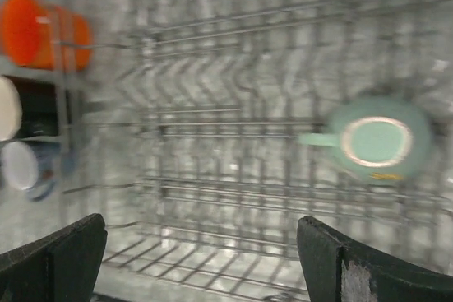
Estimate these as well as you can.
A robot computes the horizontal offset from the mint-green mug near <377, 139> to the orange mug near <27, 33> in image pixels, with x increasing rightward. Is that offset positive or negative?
negative
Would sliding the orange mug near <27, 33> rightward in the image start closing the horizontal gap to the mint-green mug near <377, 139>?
yes
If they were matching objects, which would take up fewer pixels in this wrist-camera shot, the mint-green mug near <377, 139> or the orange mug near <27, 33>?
the orange mug
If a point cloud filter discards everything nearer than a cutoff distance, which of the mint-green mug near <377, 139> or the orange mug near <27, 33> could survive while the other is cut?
the orange mug
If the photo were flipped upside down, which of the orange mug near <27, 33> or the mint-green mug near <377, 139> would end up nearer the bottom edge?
the orange mug
